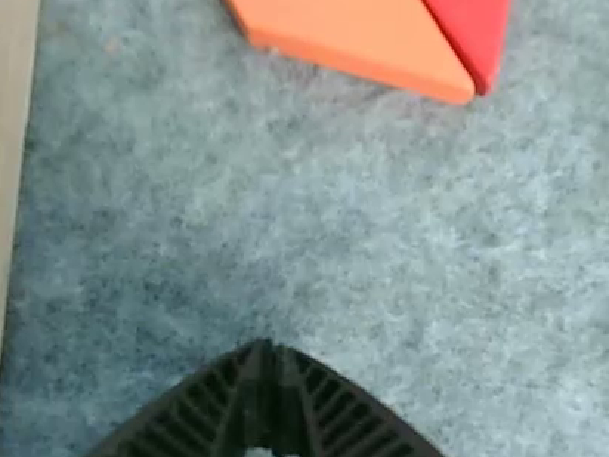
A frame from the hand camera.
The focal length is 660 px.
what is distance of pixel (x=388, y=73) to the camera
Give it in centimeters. 13.8 centimeters
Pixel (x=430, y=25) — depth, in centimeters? 13.7 centimeters
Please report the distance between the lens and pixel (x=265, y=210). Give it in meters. 0.140 meters
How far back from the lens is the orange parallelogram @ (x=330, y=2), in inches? 5.4 inches
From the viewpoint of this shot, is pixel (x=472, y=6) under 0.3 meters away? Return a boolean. true
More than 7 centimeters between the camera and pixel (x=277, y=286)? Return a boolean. true
